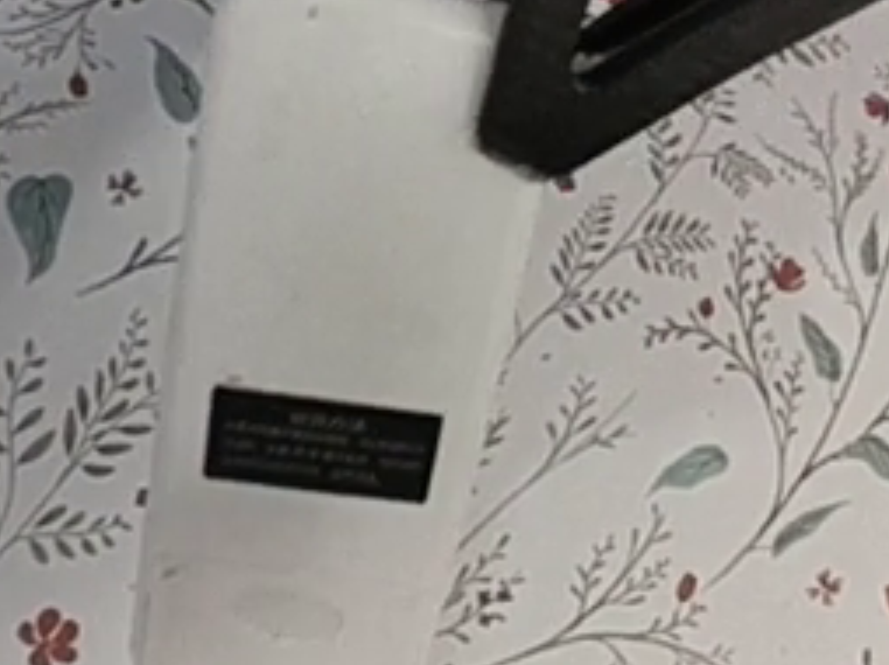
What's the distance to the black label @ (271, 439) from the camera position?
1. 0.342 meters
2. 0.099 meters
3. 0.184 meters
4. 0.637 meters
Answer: 3. 0.184 meters
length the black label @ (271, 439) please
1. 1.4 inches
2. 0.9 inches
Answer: 1. 1.4 inches
